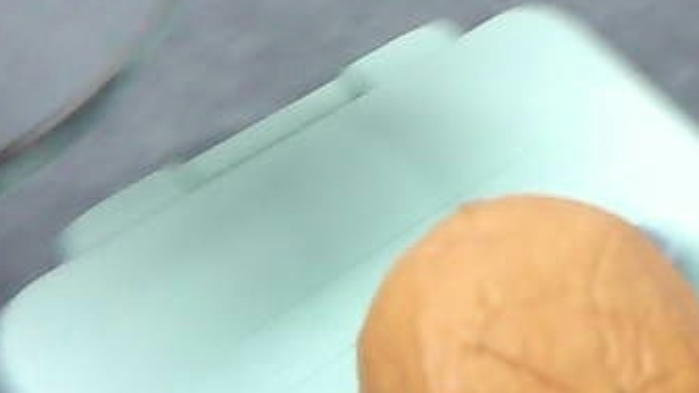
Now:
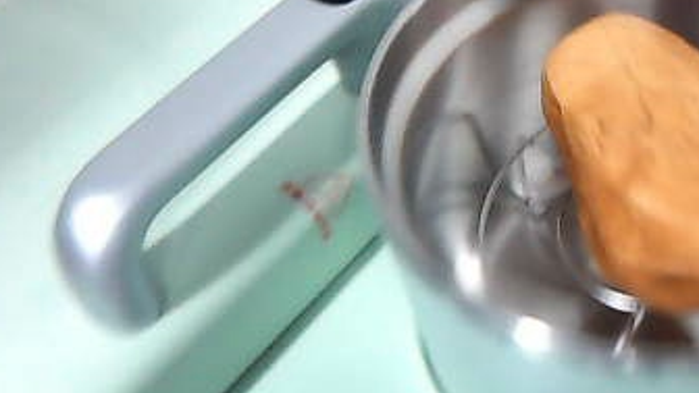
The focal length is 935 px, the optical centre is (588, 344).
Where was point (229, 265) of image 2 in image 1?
out of view
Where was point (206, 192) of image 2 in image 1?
out of view
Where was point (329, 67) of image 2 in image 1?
hidden
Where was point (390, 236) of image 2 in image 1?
out of view
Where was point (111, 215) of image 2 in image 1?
out of view
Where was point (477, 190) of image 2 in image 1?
out of view
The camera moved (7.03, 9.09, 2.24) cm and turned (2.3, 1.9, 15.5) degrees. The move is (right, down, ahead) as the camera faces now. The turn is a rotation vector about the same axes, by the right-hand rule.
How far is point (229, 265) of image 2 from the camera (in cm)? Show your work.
In image 1: out of view, so can't triangulate
Depth by eye ≈ 27.9 cm
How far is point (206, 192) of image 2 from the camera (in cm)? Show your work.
In image 1: out of view, so can't triangulate
Depth by eye ≈ 28.7 cm
